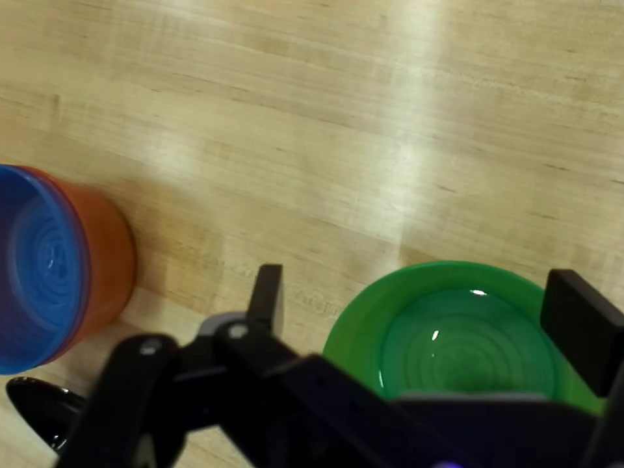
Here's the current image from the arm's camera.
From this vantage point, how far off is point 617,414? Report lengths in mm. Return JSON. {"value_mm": 79}
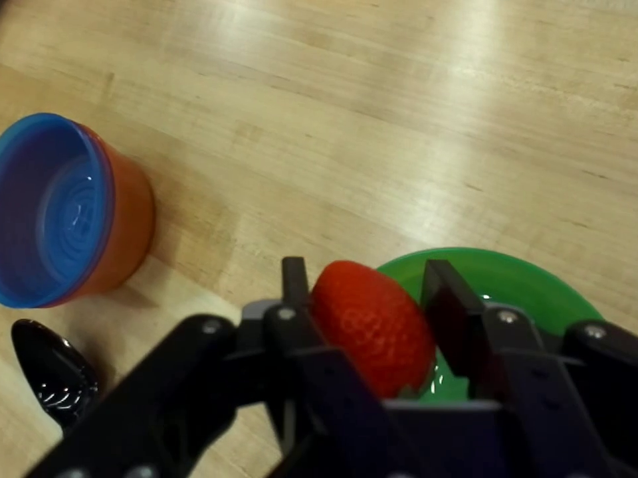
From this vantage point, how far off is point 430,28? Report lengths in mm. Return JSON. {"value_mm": 264}
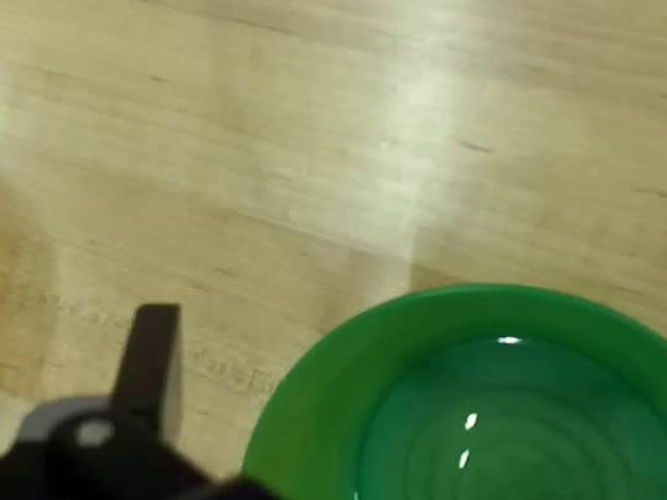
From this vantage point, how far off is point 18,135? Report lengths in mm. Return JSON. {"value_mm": 285}
